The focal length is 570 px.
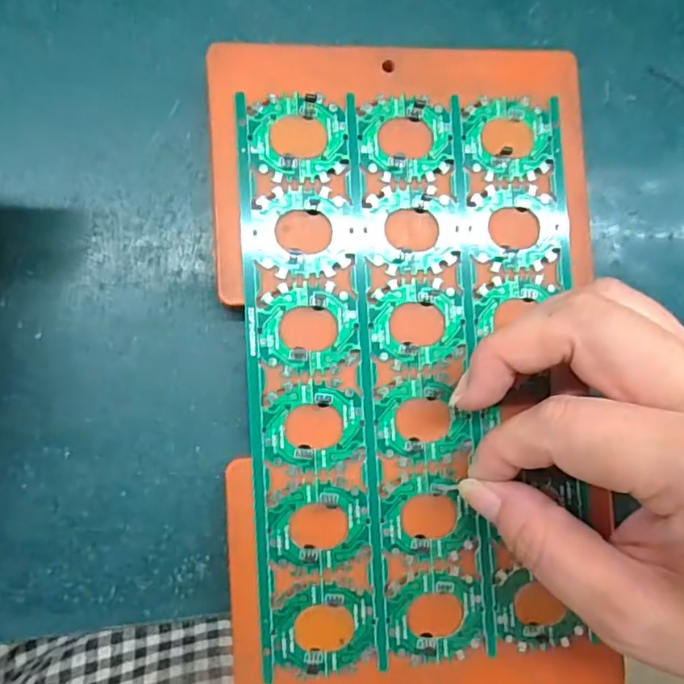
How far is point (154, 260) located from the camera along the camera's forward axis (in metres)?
0.21

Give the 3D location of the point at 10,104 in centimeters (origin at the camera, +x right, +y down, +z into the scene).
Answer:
(-11.9, -8.5, 21.0)

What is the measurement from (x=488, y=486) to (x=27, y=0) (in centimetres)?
23.9

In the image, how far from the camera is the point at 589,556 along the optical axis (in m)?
0.16

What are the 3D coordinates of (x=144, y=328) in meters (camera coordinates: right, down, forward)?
(-0.072, -0.005, 0.210)

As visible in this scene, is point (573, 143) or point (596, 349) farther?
point (573, 143)

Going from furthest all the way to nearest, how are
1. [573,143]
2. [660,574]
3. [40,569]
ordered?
[573,143] → [40,569] → [660,574]

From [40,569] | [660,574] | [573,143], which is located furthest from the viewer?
[573,143]

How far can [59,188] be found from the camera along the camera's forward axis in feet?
0.69

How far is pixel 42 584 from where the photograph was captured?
0.20 meters

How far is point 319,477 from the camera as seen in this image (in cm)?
19.7

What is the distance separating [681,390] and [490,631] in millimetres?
109

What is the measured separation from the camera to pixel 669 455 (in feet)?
0.45

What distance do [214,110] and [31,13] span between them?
3.18 inches

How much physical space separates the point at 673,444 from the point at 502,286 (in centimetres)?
8.8

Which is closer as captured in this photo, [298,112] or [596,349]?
[596,349]

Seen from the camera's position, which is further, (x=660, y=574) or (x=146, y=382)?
(x=146, y=382)

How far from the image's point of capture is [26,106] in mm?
212

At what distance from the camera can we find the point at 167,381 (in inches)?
8.27

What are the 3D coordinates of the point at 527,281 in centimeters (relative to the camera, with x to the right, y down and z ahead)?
(6.9, -2.2, 21.2)

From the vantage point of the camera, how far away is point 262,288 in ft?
0.66

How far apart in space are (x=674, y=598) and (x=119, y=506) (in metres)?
0.17

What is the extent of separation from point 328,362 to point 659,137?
0.566 ft
